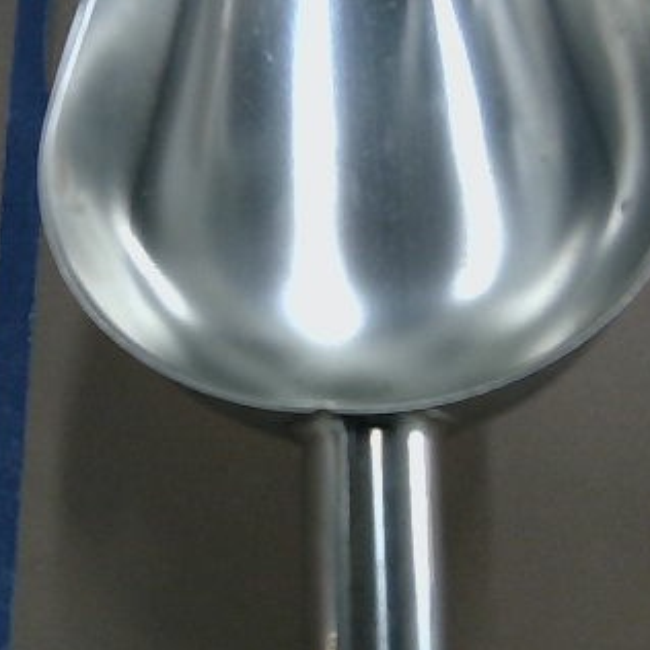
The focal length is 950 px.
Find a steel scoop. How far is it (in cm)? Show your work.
Pixel: (371, 145)
Endpoints: (41, 152), (583, 342)
Span in pixels = √((583 − 41)² + (342 − 152)²) = 574 px
Real span ≈ 9.3 cm
Depth = focal length × real span ÷ span in pixels = 950 × 9.3 ÷ 574 = 15.4 cm
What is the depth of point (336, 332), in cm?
15.6
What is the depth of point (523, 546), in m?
0.21
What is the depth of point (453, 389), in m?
0.15
